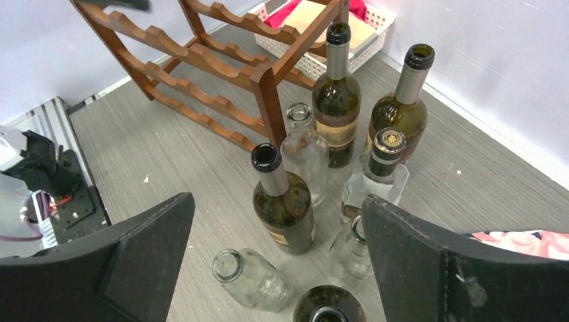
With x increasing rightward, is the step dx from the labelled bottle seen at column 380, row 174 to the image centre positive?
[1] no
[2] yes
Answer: [1]
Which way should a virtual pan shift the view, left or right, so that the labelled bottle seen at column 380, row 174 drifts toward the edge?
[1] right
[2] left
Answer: [2]
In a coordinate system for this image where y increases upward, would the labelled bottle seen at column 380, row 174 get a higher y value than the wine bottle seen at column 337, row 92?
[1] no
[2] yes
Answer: [1]
